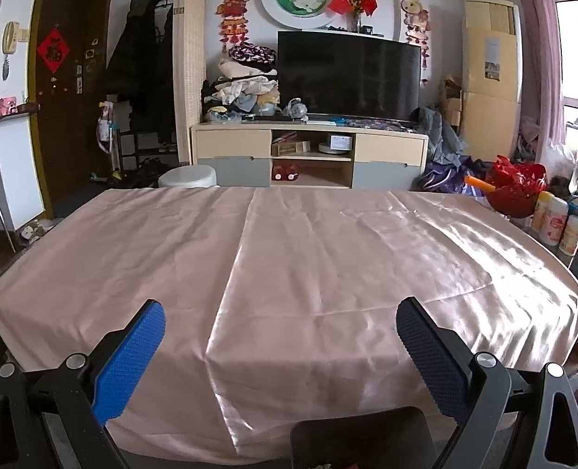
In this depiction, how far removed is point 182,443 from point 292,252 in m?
0.339

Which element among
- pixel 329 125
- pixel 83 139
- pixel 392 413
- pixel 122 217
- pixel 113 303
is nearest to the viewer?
pixel 113 303

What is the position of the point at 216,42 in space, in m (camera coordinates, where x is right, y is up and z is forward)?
(-0.546, 1.444, 1.746)

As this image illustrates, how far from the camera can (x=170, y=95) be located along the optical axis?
171.2 centimetres

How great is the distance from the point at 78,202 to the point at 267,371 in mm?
2081

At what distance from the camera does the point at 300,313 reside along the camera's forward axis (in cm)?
31.1

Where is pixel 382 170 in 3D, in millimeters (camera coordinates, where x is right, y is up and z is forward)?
(579, 392, 1672)

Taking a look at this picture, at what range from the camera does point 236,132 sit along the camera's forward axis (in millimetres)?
1592

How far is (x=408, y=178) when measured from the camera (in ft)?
5.539

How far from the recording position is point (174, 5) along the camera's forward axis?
3.756 feet

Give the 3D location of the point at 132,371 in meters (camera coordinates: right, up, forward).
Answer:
(-0.052, -0.047, 0.077)

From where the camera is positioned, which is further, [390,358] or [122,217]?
[122,217]

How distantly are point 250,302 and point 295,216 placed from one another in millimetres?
260

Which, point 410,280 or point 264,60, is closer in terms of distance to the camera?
point 410,280

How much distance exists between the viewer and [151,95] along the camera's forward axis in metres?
1.754

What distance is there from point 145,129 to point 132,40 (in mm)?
749

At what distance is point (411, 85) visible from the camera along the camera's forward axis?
1794 millimetres

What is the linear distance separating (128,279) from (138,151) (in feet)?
6.536

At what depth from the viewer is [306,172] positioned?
6.199ft

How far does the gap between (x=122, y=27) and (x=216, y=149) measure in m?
1.496

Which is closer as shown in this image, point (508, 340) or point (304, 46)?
point (508, 340)

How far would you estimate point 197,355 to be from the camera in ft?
0.822

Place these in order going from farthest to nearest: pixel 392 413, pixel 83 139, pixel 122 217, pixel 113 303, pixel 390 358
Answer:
pixel 83 139, pixel 122 217, pixel 392 413, pixel 113 303, pixel 390 358
